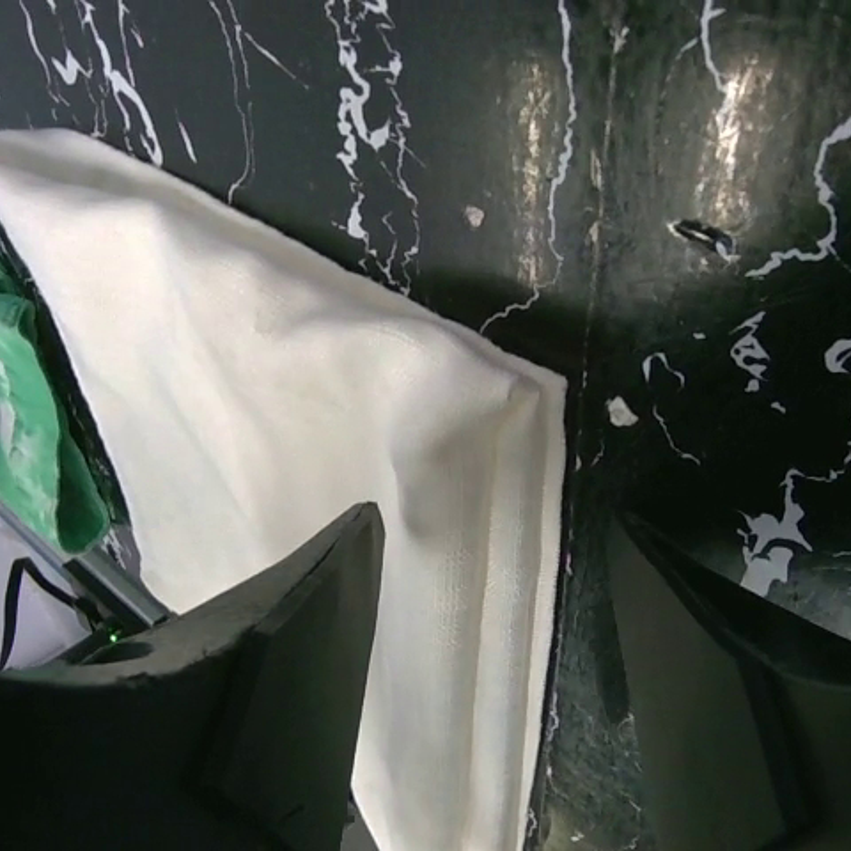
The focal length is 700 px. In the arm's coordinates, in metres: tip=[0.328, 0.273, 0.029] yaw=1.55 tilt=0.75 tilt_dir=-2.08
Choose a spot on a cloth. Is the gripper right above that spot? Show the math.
Cloth: at (270, 390)
Spot straight below the gripper: (509, 507)
Error right in the image ≈ -0.074 m
Error up in the image ≈ 0.008 m
Image right, in the arm's axes = (cos(yaw), sin(yaw)) = (cos(1.55), sin(1.55)) = (0.021, 1.000)
Image up, in the arm's axes = (-sin(yaw), cos(yaw)) = (-1.000, 0.021)
Move = error right × image right + error up × image up = -0.074 × (0.021, 1.000) + 0.008 × (-1.000, 0.021) = (-0.010, -0.074) m
Goal = tip + move = (0.328, 0.273) + (-0.010, -0.074) = (0.318, 0.199) m
Length of the move = √((-0.010)² + (-0.074)²) = 0.075 m
Lined up (within 0.02 m)? 0.075 ≥ 0.02, so no
